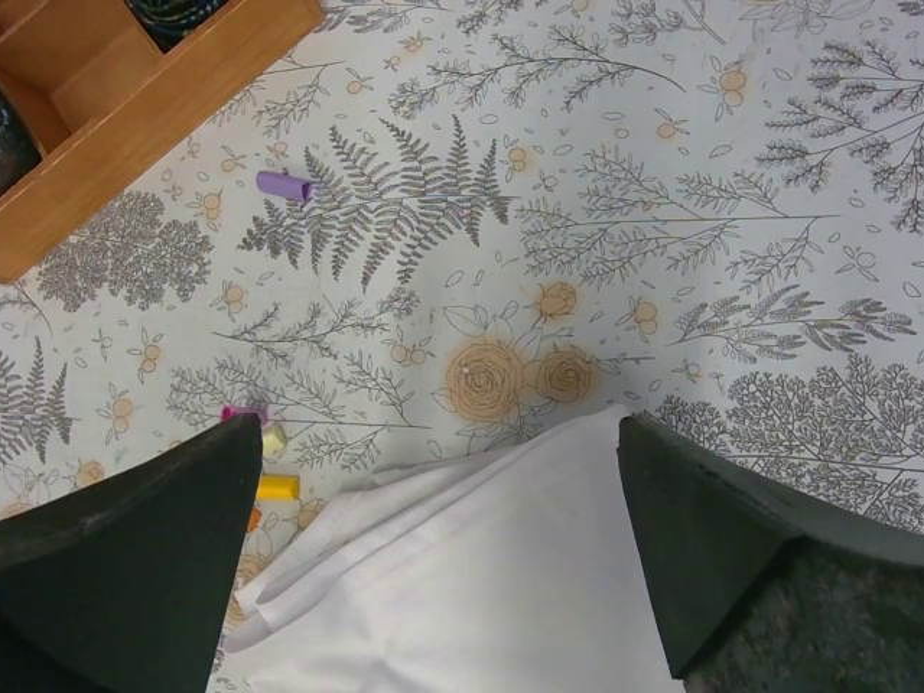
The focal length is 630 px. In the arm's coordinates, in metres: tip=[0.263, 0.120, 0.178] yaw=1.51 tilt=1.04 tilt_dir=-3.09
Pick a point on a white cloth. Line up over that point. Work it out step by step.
White cloth: at (480, 595)
Spot straight below the gripper: (509, 437)
Offset right in the picture ≈ -0.013 m
Offset up in the picture ≈ -0.072 m
Picture right, in the arm's axes = (cos(yaw), sin(yaw)) = (cos(1.51), sin(1.51)) = (0.061, 0.998)
Picture up, in the arm's axes = (-sin(yaw), cos(yaw)) = (-0.998, 0.061)
Move = offset right × picture right + offset up × picture up = -0.013 × (0.061, 0.998) + (-0.072) × (-0.998, 0.061) = (0.071, -0.017) m
Goal = tip + move = (0.263, 0.120) + (0.071, -0.017) = (0.334, 0.103) m
Distance to move = √(0.071² + (-0.017)²) = 0.073 m
Already lined up (within 0.02 m)? 0.073 ≥ 0.02, so no
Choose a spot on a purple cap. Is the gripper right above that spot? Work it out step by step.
Purple cap: at (276, 184)
Spot straight below the gripper: (509, 437)
Offset right in the picture ≈ -0.129 m
Offset up in the picture ≈ 0.142 m
Picture right, in the arm's axes = (cos(yaw), sin(yaw)) = (cos(1.51), sin(1.51)) = (0.061, 0.998)
Picture up, in the arm's axes = (-sin(yaw), cos(yaw)) = (-0.998, 0.061)
Move = offset right × picture right + offset up × picture up = -0.129 × (0.061, 0.998) + 0.142 × (-0.998, 0.061) = (-0.150, -0.120) m
Goal = tip + move = (0.263, 0.120) + (-0.150, -0.120) = (0.113, 0.000) m
Distance to move = √((-0.150)² + (-0.120)²) = 0.192 m
Lined up (within 0.02 m)? 0.192 ≥ 0.02, so no
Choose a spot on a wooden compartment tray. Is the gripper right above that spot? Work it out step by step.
Wooden compartment tray: at (68, 61)
Spot straight below the gripper: (509, 437)
Offset right in the picture ≈ -0.270 m
Offset up in the picture ≈ 0.234 m
Picture right, in the arm's axes = (cos(yaw), sin(yaw)) = (cos(1.51), sin(1.51)) = (0.061, 0.998)
Picture up, in the arm's axes = (-sin(yaw), cos(yaw)) = (-0.998, 0.061)
Move = offset right × picture right + offset up × picture up = -0.270 × (0.061, 0.998) + 0.234 × (-0.998, 0.061) = (-0.250, -0.255) m
Goal = tip + move = (0.263, 0.120) + (-0.250, -0.255) = (0.013, -0.135) m
Distance to move = √((-0.250)² + (-0.255)²) = 0.357 m
Lined up (within 0.02 m)? 0.357 ≥ 0.02, so no
